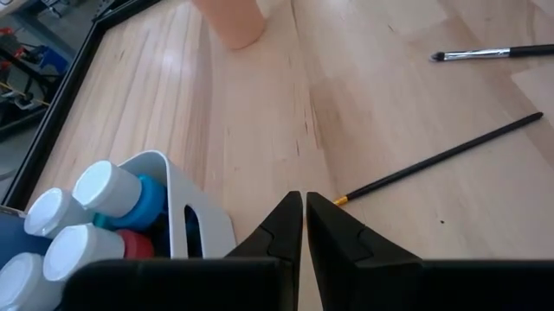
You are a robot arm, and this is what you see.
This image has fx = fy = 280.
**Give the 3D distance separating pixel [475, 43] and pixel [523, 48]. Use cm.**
3.1 centimeters

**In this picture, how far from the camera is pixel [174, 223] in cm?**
14.8 centimeters

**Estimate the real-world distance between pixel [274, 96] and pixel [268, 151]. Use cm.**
6.5 centimeters

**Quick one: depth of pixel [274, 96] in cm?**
27.8 centimeters

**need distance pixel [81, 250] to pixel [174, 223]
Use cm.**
4.2 centimeters

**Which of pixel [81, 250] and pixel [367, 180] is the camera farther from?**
pixel [367, 180]

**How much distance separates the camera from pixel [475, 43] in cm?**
21.9 centimeters

